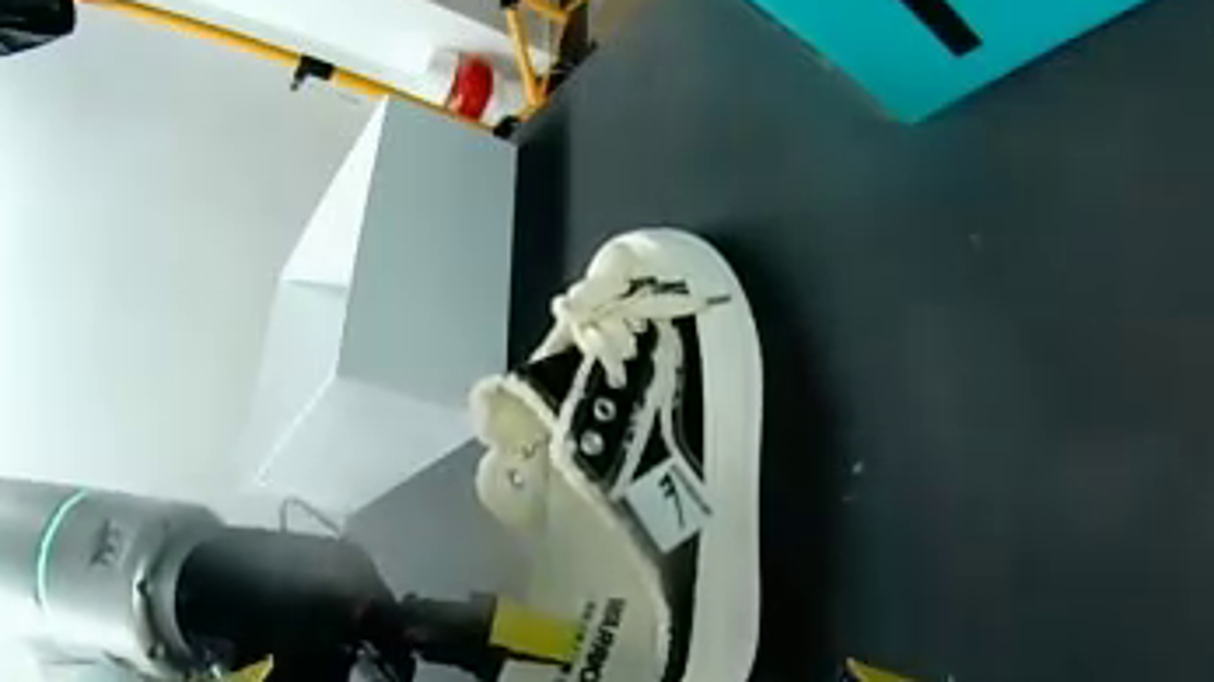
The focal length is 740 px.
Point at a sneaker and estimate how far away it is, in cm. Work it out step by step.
Pixel: (620, 431)
Endpoints: (491, 512), (753, 512)
Size in pixels = 753 − 491 = 262 px
Physical size ≈ 11.9 cm
Depth = focal length × physical size / size in pixels = 740 × 11.9 / 262 = 33.6 cm
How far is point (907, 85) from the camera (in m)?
0.279
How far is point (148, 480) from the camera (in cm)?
158.9
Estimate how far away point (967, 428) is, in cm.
25.8
